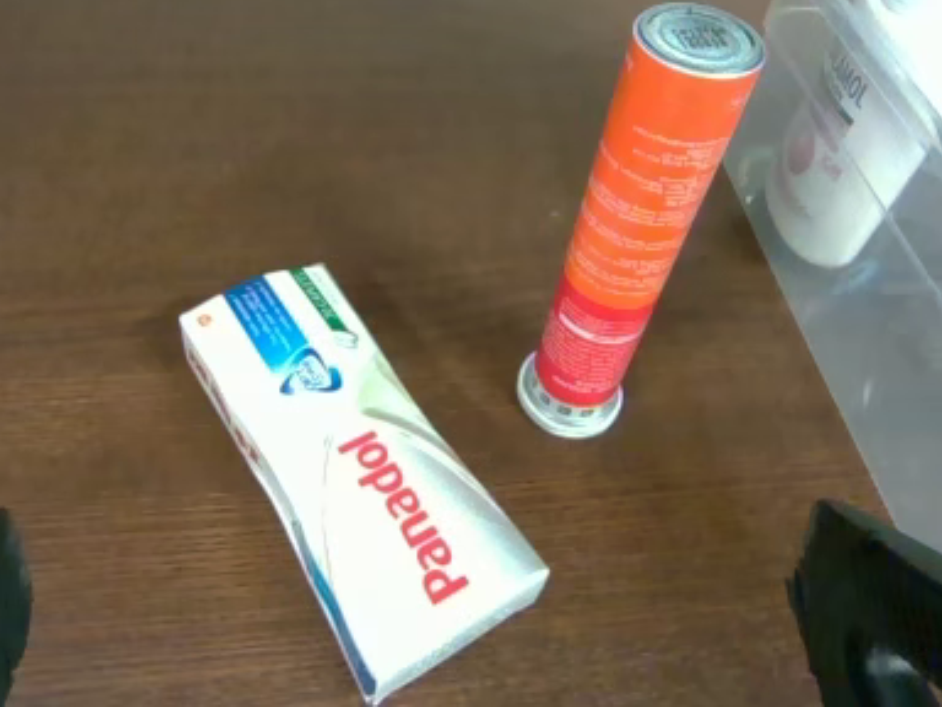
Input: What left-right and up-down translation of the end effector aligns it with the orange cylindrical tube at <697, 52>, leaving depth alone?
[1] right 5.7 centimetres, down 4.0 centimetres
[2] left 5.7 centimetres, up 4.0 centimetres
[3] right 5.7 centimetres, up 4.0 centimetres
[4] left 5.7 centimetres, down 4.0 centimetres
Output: [3] right 5.7 centimetres, up 4.0 centimetres
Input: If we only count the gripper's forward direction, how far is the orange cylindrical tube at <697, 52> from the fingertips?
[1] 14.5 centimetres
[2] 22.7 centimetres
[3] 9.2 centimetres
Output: [3] 9.2 centimetres
